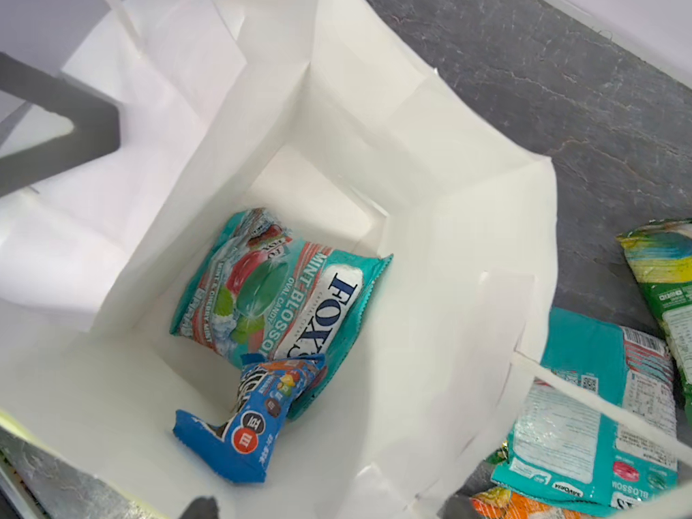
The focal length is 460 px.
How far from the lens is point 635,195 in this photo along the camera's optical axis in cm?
46.4

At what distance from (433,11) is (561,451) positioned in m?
0.456

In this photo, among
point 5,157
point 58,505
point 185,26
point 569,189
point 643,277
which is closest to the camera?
point 5,157

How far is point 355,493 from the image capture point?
19.2 centimetres

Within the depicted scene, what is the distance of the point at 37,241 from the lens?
0.538ft

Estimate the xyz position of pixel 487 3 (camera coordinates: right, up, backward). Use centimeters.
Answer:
(16.6, 28.1, -54.9)

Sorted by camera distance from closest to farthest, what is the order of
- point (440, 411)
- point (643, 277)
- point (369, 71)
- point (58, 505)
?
point (440, 411) < point (369, 71) < point (58, 505) < point (643, 277)

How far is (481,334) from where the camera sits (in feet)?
0.658

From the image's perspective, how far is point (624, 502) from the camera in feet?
1.131

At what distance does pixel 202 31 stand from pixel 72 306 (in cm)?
11.4

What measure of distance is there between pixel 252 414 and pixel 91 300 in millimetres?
103

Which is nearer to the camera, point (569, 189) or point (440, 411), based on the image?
point (440, 411)

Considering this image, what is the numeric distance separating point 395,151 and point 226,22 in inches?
4.31

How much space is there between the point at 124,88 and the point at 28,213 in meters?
0.055

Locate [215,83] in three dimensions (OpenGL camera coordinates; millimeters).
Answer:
(-54, 68, -189)

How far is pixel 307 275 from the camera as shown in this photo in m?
0.355

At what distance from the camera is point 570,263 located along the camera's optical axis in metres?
0.441

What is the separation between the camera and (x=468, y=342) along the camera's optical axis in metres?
0.206

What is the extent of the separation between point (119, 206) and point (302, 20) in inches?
4.42

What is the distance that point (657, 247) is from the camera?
16.26 inches

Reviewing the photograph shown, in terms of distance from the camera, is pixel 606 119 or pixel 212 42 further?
pixel 606 119

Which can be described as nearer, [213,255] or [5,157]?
[5,157]

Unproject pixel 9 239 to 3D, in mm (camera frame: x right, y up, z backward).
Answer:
(-119, 7, -158)
